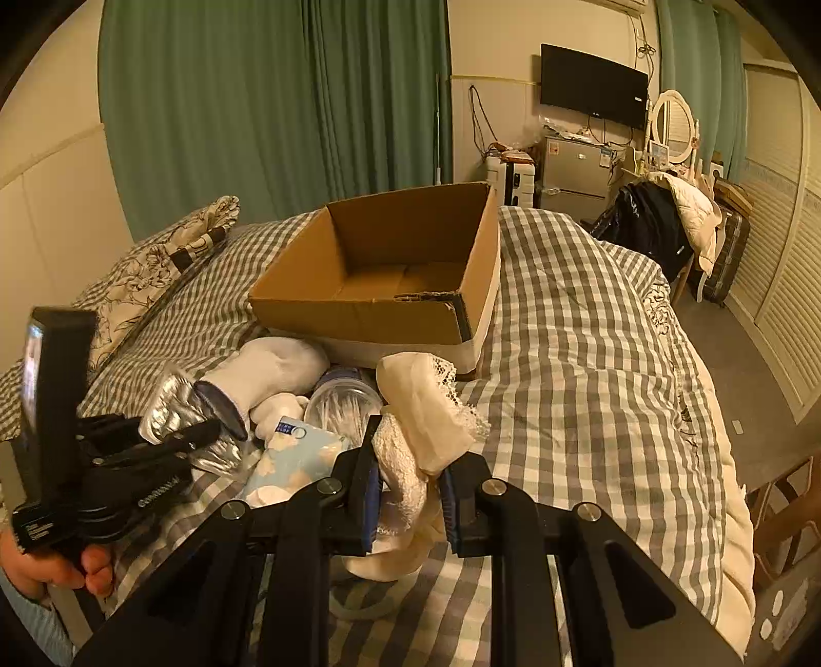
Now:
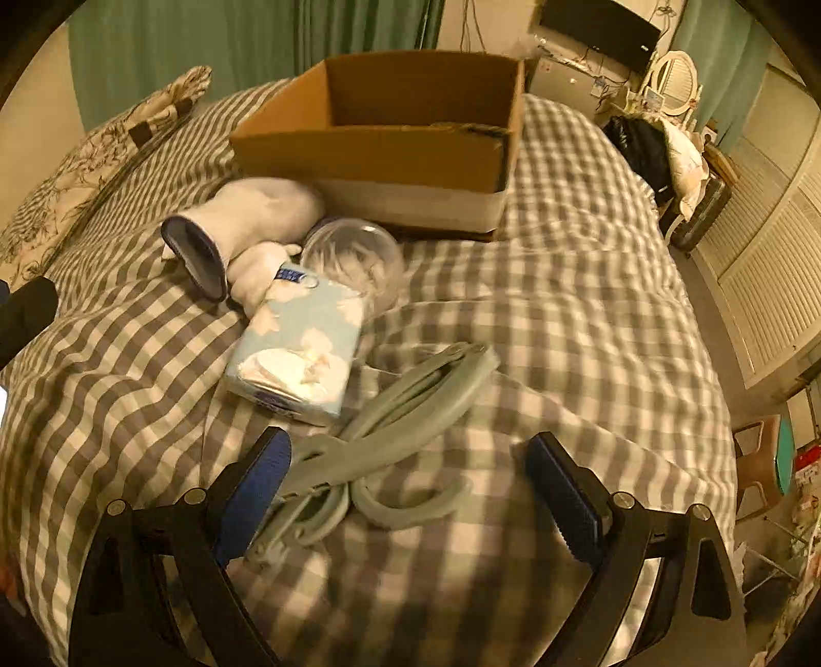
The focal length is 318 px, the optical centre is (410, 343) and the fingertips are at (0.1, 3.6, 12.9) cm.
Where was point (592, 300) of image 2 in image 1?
[555, 432]
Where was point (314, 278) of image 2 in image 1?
[303, 429]
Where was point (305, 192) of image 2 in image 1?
[309, 350]
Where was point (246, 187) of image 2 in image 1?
[261, 347]
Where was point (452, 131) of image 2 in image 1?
[410, 301]
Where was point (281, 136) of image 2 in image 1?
[285, 304]
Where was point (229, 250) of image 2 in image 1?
[248, 403]
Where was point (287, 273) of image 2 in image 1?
[283, 427]
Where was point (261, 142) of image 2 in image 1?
[271, 306]
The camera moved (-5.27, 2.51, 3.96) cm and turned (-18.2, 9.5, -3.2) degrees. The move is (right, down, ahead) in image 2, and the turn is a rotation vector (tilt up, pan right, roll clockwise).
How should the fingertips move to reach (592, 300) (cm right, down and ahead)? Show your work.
Match in image 1: (555, 432)
Lens distortion: too large to triangulate
Depth ≈ 17.4 cm
Right of the camera ≈ 11.4 cm
Down from the camera ≈ -2.7 cm
From the fingertips = (right, down, depth) − fingertips = (11.4, -2.7, 17.4) − (0.1, 3.6, 12.9) = (11.3, -6.3, 4.5) cm
Between the fingers? no
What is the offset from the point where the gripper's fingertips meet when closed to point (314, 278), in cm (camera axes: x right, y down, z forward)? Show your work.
Match in image 1: (303, 429)
Lens distortion: small
Without the rotation = (303, 429) rotated by (18.2, -9.5, 3.2) degrees = (242, 320)
Parallax in x = 242 − 314 = -72 px
Pixels from centre = 242 − 410 = -168 px
Depth = (focal length × move right − pixels from centre × move ahead) / parallax = (318 × (-5.27) − (-168) × 3.96) / (-72) = (-1675.86 − (-665.28)) / (-72) = -1010.58 / (-72) = 14.0 cm
Right of the camera ≈ -4.4 cm
Down from the camera ≈ -3.1 cm
From the fingertips = (right, down, depth) − fingertips = (-4.4, -3.1, 14.0) − (0.1, 3.6, 12.9) = (-4.5, -6.7, 1.1) cm
Between the fingers? no
